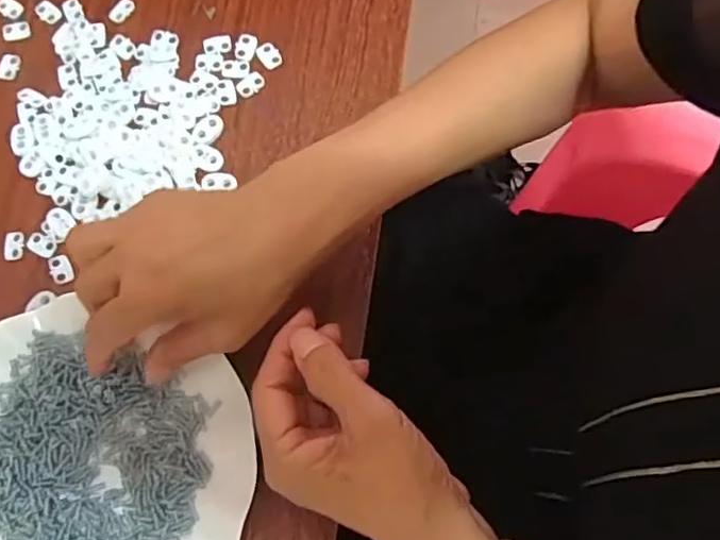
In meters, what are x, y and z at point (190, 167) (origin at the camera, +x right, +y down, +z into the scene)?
(-0.108, -0.064, 0.403)

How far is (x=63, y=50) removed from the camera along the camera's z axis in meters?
0.43

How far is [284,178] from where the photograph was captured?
317mm

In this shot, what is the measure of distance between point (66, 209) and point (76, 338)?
0.09 meters

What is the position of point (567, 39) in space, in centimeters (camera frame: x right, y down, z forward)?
(11.1, -12.4, 37.2)

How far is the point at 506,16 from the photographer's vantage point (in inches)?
43.10

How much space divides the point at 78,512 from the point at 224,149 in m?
0.24

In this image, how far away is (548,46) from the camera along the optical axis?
0.37 m

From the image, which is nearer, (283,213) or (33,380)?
(283,213)

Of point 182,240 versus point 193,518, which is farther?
point 193,518

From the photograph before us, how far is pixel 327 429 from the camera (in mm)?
323

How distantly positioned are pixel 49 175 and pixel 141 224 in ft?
0.48

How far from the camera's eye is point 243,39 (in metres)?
0.44

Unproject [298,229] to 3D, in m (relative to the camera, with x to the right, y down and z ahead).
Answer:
(-0.031, -0.019, 0.307)

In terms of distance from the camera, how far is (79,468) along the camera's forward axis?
1.121 feet

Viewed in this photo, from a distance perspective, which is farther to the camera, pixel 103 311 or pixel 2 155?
pixel 2 155

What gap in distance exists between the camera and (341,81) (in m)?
0.44

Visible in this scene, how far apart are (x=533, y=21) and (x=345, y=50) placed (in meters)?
0.12

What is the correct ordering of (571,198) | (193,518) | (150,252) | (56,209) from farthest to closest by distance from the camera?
(571,198) → (56,209) → (193,518) → (150,252)

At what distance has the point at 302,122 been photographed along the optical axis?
1.390ft

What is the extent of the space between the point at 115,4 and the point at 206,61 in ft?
0.26

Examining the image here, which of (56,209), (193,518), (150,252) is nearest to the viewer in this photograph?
(150,252)

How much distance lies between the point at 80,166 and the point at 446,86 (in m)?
0.23
